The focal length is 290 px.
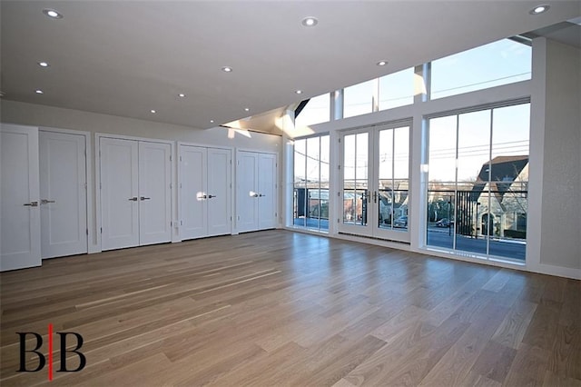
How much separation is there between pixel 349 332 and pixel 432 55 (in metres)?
2.71

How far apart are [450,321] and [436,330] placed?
27 cm

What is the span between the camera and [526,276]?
377 centimetres

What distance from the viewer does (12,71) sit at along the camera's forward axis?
10.6 ft

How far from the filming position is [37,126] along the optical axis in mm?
4500

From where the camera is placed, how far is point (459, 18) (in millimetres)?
2203

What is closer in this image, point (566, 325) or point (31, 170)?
point (566, 325)

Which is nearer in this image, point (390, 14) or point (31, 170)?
point (390, 14)

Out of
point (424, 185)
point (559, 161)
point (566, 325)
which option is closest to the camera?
point (566, 325)

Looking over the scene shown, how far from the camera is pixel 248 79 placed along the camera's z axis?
3.51 meters

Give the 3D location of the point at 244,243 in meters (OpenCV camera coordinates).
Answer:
(-0.95, 1.03, 5.99)

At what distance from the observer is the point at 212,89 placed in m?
3.88

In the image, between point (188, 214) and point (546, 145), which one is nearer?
point (546, 145)

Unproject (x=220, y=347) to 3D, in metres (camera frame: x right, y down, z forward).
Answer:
(-0.52, 1.13, 2.12)

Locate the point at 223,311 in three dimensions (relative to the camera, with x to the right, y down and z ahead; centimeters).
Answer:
(-63, 111, 273)

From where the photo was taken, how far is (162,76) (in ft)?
11.2

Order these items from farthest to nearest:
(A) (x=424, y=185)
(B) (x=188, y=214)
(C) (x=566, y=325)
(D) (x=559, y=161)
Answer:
1. (B) (x=188, y=214)
2. (A) (x=424, y=185)
3. (D) (x=559, y=161)
4. (C) (x=566, y=325)

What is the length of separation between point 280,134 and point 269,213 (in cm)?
216

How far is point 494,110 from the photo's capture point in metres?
4.38

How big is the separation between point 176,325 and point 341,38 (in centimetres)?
286

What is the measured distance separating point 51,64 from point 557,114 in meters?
6.10

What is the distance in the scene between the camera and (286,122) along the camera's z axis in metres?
7.70

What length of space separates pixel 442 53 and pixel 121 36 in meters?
2.96
